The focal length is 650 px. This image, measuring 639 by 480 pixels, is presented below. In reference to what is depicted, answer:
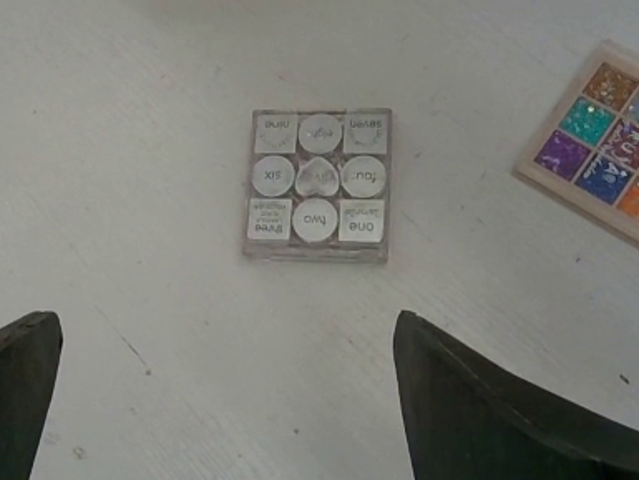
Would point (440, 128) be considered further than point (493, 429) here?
Yes

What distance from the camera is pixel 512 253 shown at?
289mm

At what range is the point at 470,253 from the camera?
291 millimetres

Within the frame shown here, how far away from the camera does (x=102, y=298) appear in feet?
0.990

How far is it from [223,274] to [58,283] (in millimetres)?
83

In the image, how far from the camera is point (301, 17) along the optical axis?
13.00 inches

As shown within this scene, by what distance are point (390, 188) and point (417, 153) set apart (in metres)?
0.023

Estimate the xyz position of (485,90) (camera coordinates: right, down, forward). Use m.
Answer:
(0.076, -0.069, 0.310)

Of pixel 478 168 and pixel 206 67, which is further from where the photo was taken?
pixel 206 67

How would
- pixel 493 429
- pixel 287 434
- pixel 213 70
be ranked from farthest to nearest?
pixel 213 70 → pixel 287 434 → pixel 493 429

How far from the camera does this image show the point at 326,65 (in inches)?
12.67

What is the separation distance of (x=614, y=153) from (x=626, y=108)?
0.022 meters

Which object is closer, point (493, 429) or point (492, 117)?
point (493, 429)

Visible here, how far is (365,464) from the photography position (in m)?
0.272

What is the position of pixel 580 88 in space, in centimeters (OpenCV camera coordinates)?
(11.6, -6.7, 30.4)

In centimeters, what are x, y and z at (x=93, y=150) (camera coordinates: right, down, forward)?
(-11.5, -4.6, 32.3)

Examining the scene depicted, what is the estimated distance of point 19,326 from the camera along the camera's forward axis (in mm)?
127

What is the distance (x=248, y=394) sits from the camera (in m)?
0.284

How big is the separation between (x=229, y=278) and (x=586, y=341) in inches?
6.06

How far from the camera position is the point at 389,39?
12.67 inches

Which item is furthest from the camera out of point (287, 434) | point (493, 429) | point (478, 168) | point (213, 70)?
point (213, 70)

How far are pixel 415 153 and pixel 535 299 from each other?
8.3 centimetres

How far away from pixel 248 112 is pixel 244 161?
0.026 metres
